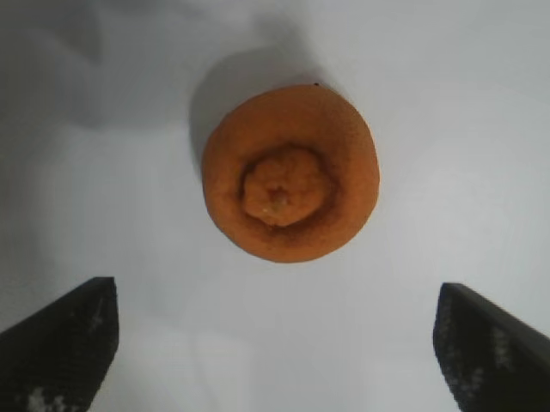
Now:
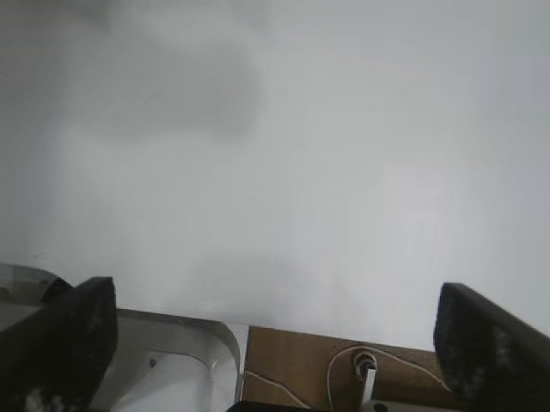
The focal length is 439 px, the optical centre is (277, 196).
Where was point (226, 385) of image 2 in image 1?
out of view
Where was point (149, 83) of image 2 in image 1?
[166, 360]
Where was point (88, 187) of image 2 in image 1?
out of view
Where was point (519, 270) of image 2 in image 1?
out of view
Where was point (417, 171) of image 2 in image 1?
out of view
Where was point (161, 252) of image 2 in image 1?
out of view
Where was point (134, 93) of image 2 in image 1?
[151, 370]
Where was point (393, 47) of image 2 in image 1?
hidden
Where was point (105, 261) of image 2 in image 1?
out of view
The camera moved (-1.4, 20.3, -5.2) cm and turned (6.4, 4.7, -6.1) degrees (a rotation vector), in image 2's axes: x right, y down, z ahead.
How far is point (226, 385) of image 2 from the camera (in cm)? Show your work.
Same point in image 1: out of view, so can't triangulate
Depth: about 56.8 cm
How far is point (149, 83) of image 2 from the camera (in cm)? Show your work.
Same point in image 1: (166, 360)
Lens distortion: small
Corrected for the turn = (166, 360) rotated by (-6.4, -4.7, 6.1) degrees = (99, 408)
Parallax in y = 408 - 83 = 325 px
Pixels from centre = 408 - 196 = 212 px
Depth = (focal length * move down - pixels from centre * move ahead) / parallax = (439 * 20.3 - 212 * (-5.2)) / 325 = (8911.7 - (-1102.4)) / 325 = 10014.1 / 325 = 30.8 cm
